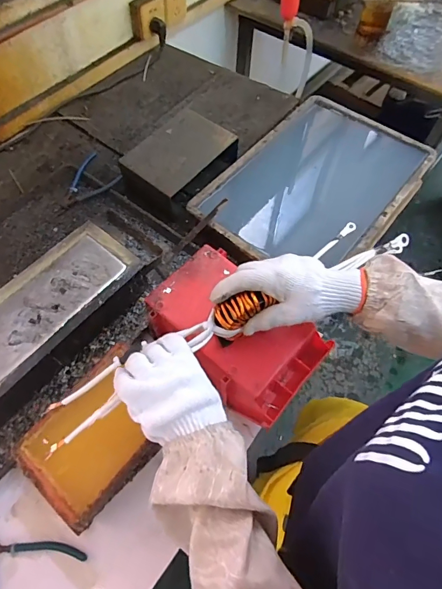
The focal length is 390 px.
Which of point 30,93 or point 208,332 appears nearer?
point 208,332

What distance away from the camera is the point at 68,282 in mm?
588

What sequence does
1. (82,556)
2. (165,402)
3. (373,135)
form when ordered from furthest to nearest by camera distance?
(373,135) > (82,556) > (165,402)

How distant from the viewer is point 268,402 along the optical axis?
54.5cm

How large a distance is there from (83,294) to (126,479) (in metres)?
0.266

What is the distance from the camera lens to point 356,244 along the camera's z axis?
658 millimetres

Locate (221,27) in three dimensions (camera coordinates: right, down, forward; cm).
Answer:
(-0.2, -90.1, 124.4)

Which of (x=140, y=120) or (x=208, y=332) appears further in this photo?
(x=140, y=120)

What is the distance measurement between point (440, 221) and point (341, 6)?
107.0 cm

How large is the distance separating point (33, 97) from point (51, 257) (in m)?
0.523

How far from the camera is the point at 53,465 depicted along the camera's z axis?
49.0 centimetres

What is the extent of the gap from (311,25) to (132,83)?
0.593 meters

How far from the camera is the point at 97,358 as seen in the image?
612mm

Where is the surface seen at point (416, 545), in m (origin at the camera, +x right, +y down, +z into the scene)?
(0.091, 0.117, 0.197)

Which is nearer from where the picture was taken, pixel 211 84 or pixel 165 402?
pixel 165 402

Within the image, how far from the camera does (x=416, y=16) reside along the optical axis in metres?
1.161

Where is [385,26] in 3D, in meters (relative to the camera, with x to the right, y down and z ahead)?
(0.487, -0.800, 1.126)

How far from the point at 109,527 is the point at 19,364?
24.5 centimetres

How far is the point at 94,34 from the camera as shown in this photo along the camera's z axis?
89.9 centimetres

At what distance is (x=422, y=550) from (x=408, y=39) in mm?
1327

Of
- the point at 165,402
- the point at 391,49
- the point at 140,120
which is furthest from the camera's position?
the point at 391,49

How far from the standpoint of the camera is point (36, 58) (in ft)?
2.730

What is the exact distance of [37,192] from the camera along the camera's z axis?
2.519 ft
